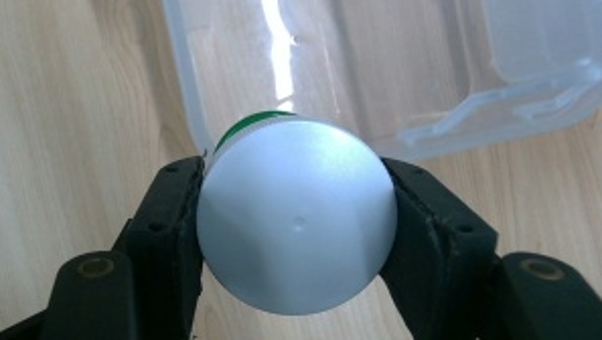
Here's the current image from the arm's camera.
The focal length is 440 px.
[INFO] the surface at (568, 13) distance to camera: 0.32 meters
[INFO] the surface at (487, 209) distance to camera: 0.31 meters
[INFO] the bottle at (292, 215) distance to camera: 0.09 meters
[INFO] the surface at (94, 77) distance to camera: 0.25 meters
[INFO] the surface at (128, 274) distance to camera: 0.06 meters
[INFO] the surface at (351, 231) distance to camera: 0.09 meters
